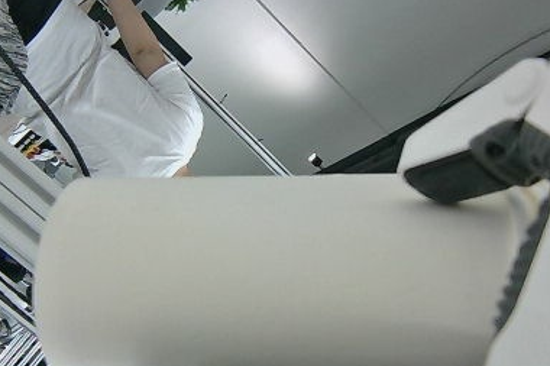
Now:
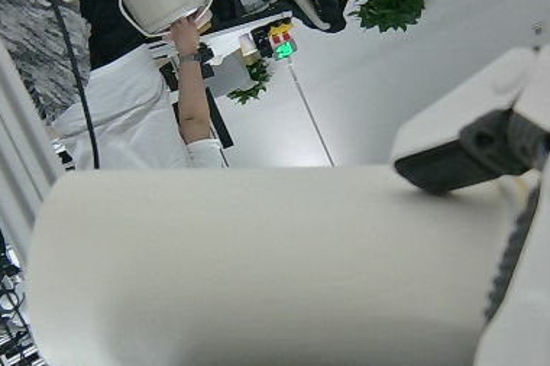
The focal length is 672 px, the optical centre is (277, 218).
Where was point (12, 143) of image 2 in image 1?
out of view
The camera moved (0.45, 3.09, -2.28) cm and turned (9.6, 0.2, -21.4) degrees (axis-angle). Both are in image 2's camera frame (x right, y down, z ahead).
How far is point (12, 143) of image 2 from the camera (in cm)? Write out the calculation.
In image 1: out of view, so can't triangulate
Depth by eye ≈ 52.6 cm
